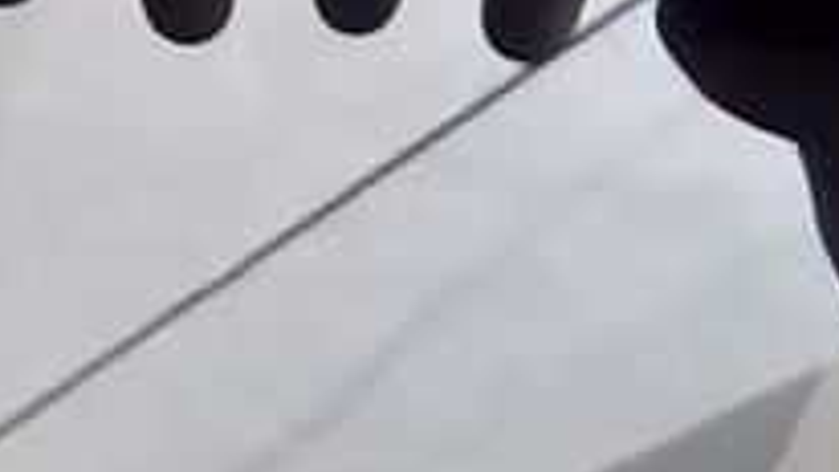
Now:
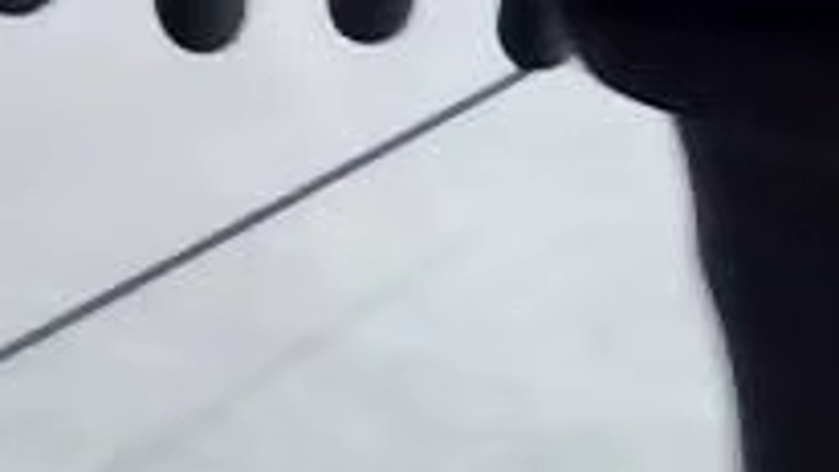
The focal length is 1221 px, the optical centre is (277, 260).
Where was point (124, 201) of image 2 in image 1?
[407, 67]
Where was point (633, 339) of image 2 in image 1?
out of view
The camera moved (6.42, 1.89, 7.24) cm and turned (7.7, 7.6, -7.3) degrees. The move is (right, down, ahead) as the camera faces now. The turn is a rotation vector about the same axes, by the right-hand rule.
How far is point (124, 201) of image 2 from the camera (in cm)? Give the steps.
In image 1: (407, 67)
Lens distortion: small
With the camera's turn undone = (407, 67) rotated by (-7.7, -7.6, 7.3) degrees = (257, 241)
Shift in x = 257 - 124 = 133 px
Pixels from centre = 257 - 277 = -20 px
Depth = (focal length * move right - pixels from centre * move ahead) / shift = (1221 * 6.42 - (-20) * 7.24) / 133 = (7838.82 - (-144.8)) / 133 = 7983.62 / 133 = 60.0 cm
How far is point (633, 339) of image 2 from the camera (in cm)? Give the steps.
In image 1: out of view, so can't triangulate
Depth: about 52.3 cm
